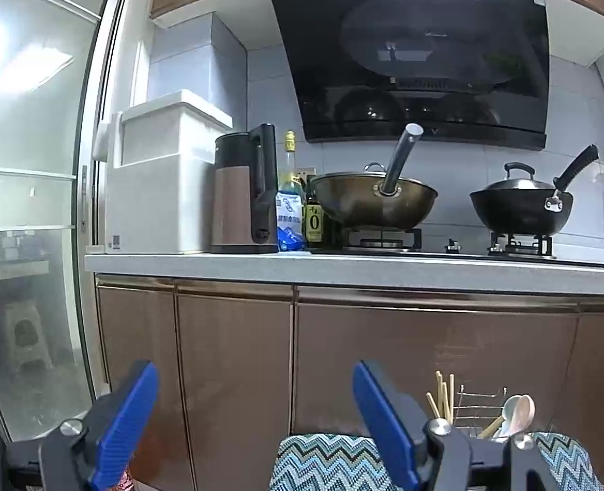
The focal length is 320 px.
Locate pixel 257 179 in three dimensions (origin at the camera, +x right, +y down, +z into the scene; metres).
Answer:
(-0.085, -0.132, 0.617)

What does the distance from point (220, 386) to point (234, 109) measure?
923 millimetres

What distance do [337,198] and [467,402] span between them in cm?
52.5

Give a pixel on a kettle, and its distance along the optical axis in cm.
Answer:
[245, 192], 63.1 cm

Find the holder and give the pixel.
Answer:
(481, 413)

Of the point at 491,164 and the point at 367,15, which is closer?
the point at 367,15

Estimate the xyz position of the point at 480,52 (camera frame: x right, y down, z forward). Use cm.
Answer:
(51.5, -54.2, 66.0)

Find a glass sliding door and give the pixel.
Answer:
(12, 219)

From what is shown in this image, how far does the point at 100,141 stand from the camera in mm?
692

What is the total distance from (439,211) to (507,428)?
2.668ft

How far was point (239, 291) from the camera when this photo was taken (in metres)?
0.59

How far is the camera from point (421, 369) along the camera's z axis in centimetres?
50.5

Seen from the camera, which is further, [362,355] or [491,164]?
[491,164]

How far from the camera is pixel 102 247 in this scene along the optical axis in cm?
69.6

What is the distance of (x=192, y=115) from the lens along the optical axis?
66.3 centimetres

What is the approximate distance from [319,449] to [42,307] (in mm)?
869

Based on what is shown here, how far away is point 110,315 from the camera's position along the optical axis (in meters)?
0.68

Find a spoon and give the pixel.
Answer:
(519,413)

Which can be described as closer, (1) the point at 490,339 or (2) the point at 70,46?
(1) the point at 490,339

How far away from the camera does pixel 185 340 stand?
24.48 inches

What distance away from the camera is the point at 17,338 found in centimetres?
60.4
